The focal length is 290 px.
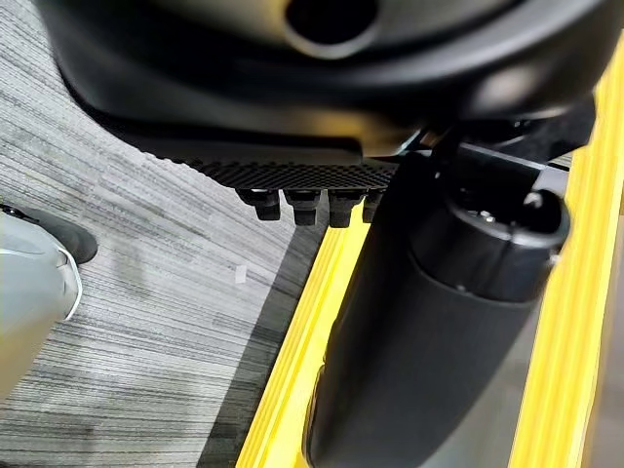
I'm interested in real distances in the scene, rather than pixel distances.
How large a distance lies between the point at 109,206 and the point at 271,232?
32.7cm

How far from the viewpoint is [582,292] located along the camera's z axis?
0.317 m

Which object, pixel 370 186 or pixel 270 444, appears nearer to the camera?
pixel 370 186

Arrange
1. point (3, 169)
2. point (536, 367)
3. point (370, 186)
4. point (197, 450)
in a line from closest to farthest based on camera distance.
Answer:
1. point (370, 186)
2. point (536, 367)
3. point (3, 169)
4. point (197, 450)

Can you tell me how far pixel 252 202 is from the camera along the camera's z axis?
171 mm

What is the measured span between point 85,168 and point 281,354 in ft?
1.535

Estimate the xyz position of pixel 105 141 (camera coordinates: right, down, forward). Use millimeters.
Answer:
(-373, -180, 501)

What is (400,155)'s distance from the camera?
73mm

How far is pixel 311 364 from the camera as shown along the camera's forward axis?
1.856ft

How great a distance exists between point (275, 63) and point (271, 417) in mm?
591

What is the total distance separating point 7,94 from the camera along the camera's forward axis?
1.375 ft

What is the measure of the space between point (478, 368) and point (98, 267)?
2.012 ft

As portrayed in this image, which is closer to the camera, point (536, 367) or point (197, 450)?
point (536, 367)

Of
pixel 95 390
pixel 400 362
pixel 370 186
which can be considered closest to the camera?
pixel 400 362

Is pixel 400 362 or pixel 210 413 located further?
pixel 210 413

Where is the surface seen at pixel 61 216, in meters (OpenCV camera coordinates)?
(-0.423, -0.050, 0.473)

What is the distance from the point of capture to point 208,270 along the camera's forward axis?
2.082ft

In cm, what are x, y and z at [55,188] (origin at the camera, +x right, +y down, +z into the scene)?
(-42.8, -9.4, 46.5)

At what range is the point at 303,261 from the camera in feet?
2.671

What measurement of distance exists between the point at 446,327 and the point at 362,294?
0.064 feet

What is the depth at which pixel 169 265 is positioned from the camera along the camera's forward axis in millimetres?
582

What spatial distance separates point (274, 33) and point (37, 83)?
629 millimetres

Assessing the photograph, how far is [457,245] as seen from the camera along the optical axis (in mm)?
55
